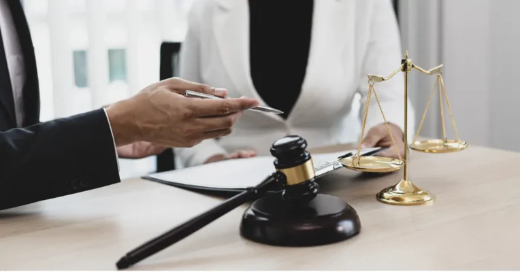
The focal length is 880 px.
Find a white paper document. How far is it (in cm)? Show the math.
Position in the image: (231, 173)
Opposite edges: (148, 177), (356, 150)
Size in the image = sqrt((356 - 148)^2 + (177 - 150)^2) = 210 px
Physical size ≈ 26.1 cm
Depth = focal length * physical size / size in the image = 880 * 26.1 / 210 = 109.4 cm
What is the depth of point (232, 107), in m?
0.968
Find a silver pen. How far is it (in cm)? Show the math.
Position in the image: (215, 97)
Opposite edges: (185, 92), (282, 113)
Size in the image = sqrt((282 - 185)^2 + (113 - 92)^2) = 99 px
Physical size ≈ 11.1 cm
Depth = focal length * physical size / size in the image = 880 * 11.1 / 99 = 98.7 cm
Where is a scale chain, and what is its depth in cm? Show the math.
Position in the image: (365, 120)
Opposite edges: (359, 162), (370, 79)
Size in the image = sqrt((370 - 359)^2 + (162 - 79)^2) = 84 px
Physical size ≈ 9.6 cm
Depth = focal length * physical size / size in the image = 880 * 9.6 / 84 = 100.6 cm
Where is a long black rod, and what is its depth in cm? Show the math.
Position in the image: (195, 223)
Opposite edges: (117, 266), (283, 177)
Size in the image = sqrt((283 - 117)^2 + (266 - 177)^2) = 188 px
Physical size ≈ 17.6 cm
Depth = focal length * physical size / size in the image = 880 * 17.6 / 188 = 82.4 cm
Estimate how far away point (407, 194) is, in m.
0.971
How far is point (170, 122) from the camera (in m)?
0.979
